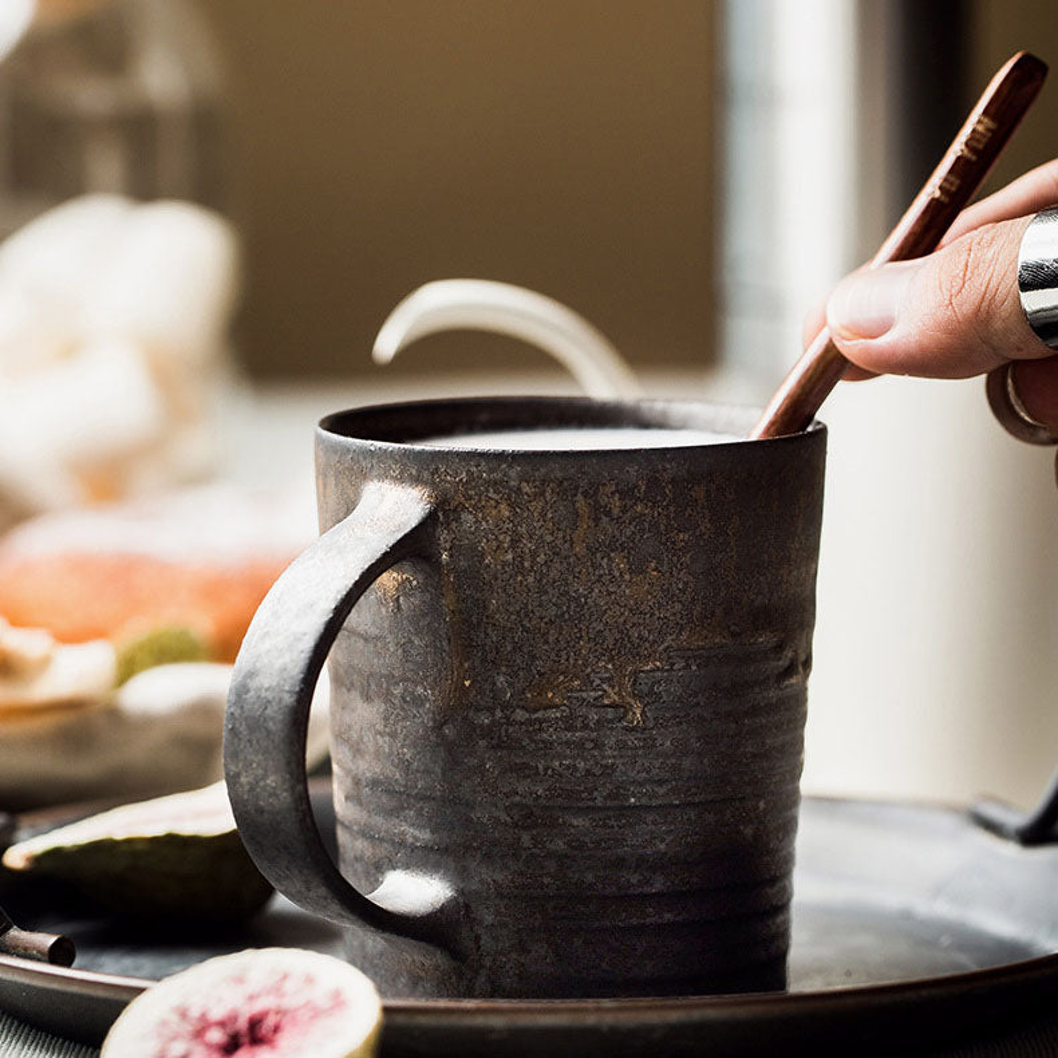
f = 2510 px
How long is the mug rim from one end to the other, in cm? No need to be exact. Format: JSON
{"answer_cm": 9}

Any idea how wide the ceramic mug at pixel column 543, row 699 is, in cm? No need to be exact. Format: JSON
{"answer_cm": 9}

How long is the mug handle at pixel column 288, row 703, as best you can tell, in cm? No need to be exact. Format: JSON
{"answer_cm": 7}

